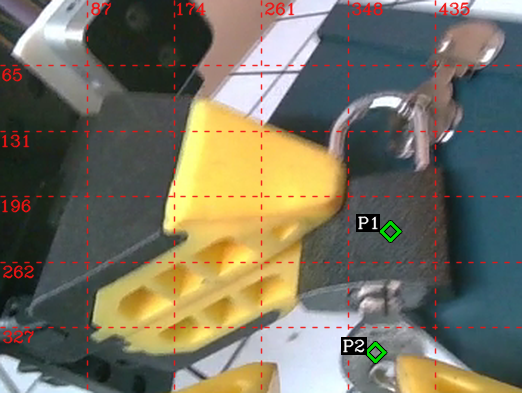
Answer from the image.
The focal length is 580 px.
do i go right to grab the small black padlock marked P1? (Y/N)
Y
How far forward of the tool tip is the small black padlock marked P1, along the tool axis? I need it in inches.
approximately 1.3 inches
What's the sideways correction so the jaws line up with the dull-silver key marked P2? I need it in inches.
right 0.3 inches
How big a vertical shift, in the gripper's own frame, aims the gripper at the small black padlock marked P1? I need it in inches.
up 0.4 inches
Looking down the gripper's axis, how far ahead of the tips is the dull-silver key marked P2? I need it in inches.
approximately 0.8 inches
